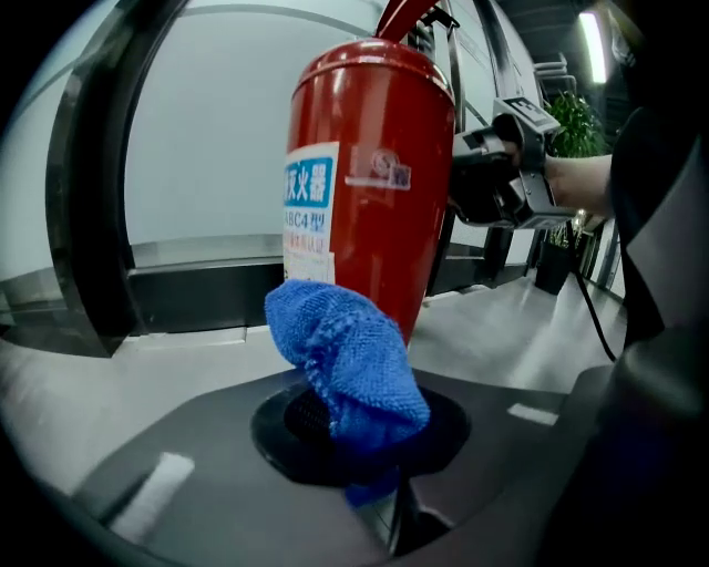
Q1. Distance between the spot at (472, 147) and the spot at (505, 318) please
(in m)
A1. 0.764 meters

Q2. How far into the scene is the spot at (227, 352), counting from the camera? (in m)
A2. 0.300 meters

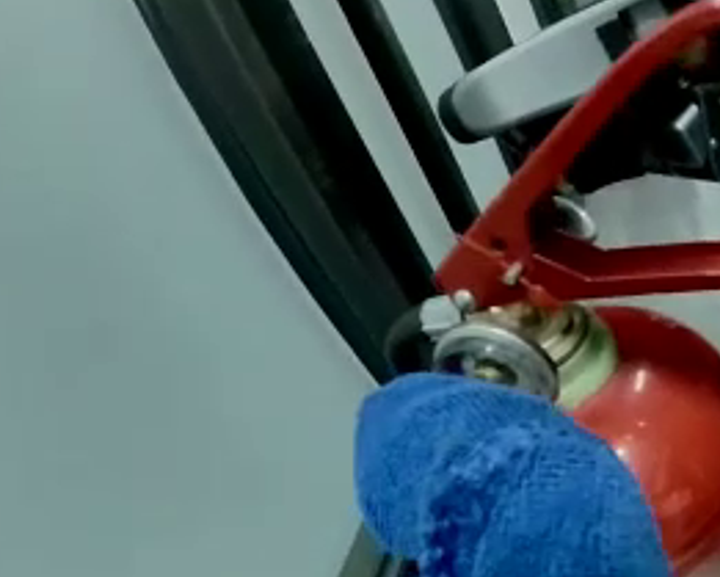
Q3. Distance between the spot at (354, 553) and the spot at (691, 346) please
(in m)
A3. 0.357 meters

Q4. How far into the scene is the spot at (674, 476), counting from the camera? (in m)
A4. 0.082 meters

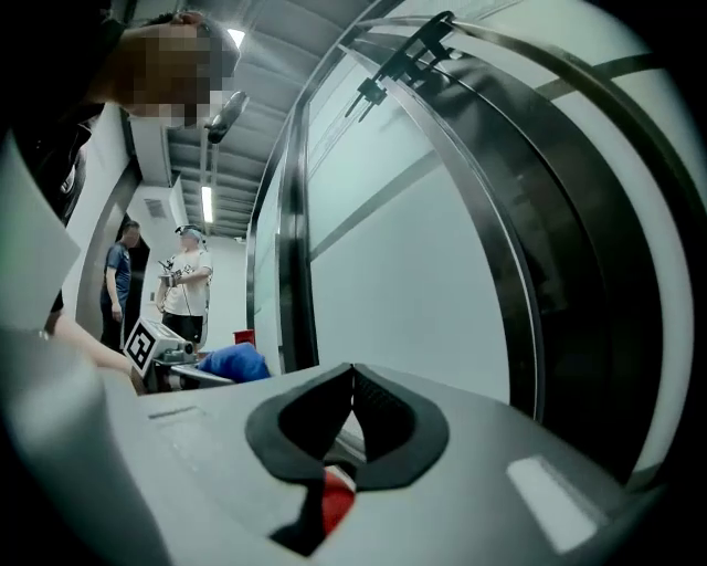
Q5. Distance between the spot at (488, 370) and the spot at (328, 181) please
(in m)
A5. 0.742 meters

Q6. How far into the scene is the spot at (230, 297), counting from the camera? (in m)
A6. 2.992 meters

